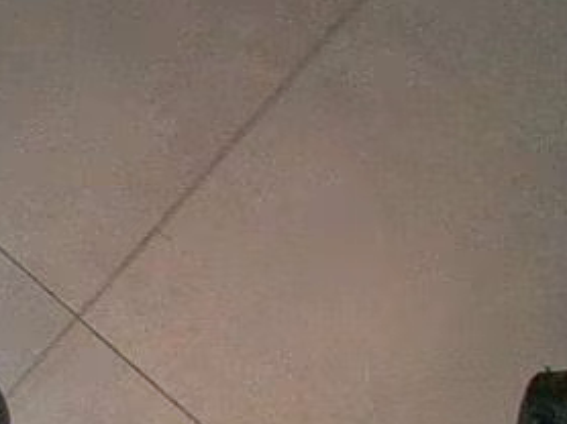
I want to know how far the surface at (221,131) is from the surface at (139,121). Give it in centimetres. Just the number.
6.2
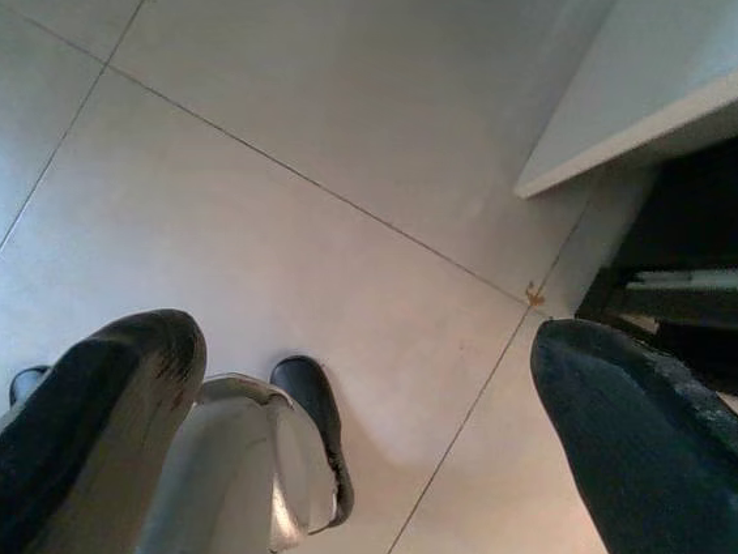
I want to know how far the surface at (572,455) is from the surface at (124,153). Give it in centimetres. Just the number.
63.8
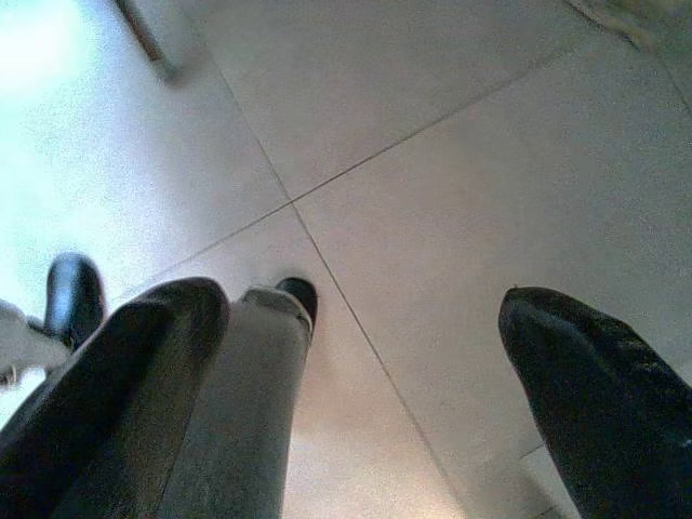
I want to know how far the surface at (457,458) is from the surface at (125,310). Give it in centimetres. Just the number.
64.1
